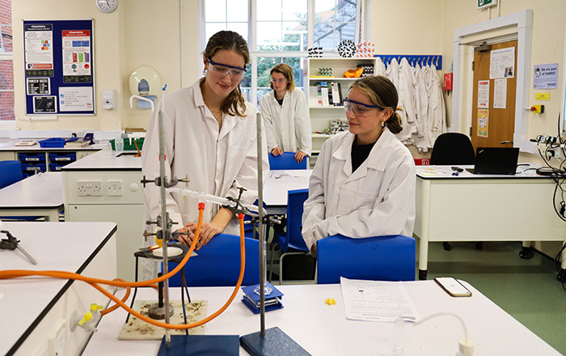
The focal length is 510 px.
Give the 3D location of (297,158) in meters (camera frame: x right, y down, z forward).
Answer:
(0.12, -0.16, 4.44)

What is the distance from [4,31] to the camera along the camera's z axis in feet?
21.1

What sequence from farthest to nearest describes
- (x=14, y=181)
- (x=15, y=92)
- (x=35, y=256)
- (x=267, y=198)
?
(x=15, y=92) → (x=14, y=181) → (x=267, y=198) → (x=35, y=256)

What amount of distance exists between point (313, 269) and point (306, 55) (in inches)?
141

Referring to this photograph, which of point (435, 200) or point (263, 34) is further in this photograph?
point (263, 34)

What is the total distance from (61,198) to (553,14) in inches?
154

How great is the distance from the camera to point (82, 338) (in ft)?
4.37

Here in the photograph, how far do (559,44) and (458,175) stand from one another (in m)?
1.42

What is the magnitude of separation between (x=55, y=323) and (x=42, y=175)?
3.28 meters

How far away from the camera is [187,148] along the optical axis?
1975 millimetres

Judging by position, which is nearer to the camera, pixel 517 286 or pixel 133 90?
pixel 517 286

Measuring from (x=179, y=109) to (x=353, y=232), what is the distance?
83 cm

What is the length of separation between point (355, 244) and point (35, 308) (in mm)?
1140

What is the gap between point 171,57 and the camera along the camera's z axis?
20.9ft

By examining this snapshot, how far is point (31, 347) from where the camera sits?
3.34 feet

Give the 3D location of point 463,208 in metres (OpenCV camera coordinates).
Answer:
(1.28, 0.22, 3.64)

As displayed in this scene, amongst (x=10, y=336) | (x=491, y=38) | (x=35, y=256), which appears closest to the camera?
(x=10, y=336)

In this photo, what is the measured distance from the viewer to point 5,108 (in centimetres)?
651

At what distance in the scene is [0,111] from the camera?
6.50m

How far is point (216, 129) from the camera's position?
2.02 meters

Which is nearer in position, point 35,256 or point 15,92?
point 35,256

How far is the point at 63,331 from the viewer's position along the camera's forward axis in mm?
1177

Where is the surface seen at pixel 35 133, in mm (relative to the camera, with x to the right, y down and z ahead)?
(-2994, -542, 6195)
